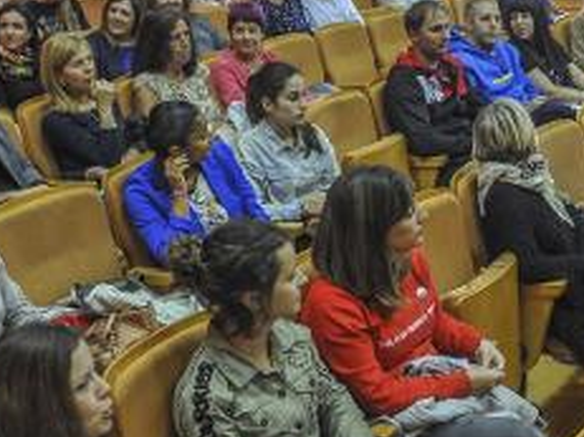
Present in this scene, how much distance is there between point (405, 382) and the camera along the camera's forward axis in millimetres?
2944

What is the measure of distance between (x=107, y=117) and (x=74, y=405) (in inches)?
115

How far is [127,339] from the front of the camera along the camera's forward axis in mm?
3359

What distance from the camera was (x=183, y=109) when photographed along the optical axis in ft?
13.1

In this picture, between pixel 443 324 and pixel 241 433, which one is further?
pixel 443 324

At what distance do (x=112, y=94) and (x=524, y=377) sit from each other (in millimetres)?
2156

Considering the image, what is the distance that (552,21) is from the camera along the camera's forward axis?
7305 millimetres

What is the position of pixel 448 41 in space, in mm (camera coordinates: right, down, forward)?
(814, -920, 6079)

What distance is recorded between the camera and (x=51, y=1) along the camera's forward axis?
21.3 ft

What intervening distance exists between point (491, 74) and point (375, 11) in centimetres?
185

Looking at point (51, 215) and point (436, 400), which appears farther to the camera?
point (51, 215)

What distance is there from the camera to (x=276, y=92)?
4465 mm

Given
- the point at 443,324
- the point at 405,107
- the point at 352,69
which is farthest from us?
the point at 352,69

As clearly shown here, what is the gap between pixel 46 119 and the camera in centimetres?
483

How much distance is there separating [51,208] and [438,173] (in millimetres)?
2058

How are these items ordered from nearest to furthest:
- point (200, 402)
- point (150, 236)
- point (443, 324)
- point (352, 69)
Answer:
point (200, 402) → point (443, 324) → point (150, 236) → point (352, 69)

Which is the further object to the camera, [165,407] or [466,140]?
[466,140]

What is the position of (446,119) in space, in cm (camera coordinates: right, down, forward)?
(73, -47, 553)

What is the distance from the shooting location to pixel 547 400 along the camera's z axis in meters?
4.37

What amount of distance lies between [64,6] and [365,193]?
13.0 feet

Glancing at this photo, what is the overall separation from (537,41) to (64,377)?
520 centimetres

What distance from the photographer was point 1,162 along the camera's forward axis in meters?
4.43

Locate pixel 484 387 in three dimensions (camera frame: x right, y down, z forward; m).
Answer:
(0.49, 0.43, 3.00)
